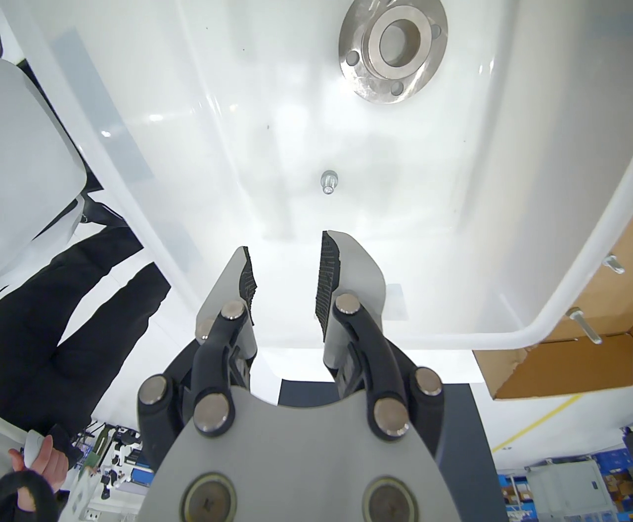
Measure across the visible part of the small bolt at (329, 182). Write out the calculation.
True span ≈ 1.7 cm
Edge pixels: (329, 170), (329, 194)
Span in the image = 194 - 170 = 24 px
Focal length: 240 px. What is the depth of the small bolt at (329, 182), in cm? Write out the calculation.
Depth = focal length · true span / span in the image = 240 · 1.7 / 24 = 17.0 cm
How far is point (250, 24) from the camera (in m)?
0.125
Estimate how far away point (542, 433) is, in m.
2.495
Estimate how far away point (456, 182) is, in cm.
16.5
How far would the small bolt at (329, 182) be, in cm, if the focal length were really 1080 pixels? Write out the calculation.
Depth = focal length · true span / span in the image = 1080 · 1.7 / 24 = 76.5 cm
